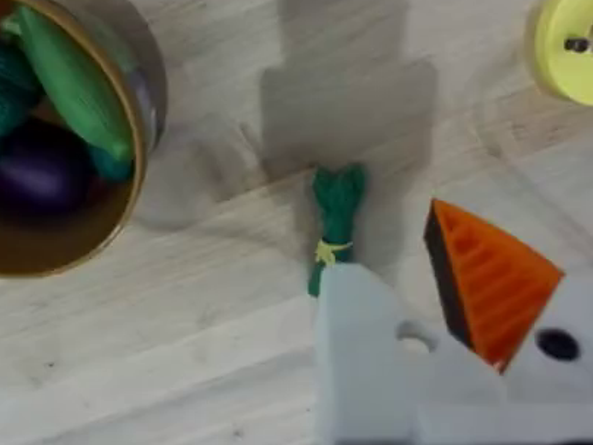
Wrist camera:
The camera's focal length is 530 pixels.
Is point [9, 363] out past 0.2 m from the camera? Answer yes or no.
Yes.
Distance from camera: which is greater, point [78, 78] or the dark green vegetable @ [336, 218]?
The dark green vegetable @ [336, 218].
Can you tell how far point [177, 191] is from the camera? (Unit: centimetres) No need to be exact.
36 cm.
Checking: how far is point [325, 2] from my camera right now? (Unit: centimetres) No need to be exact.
32 cm.
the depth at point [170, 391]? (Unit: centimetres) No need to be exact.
41 cm.
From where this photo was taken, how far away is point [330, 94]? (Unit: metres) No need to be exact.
0.34 m.
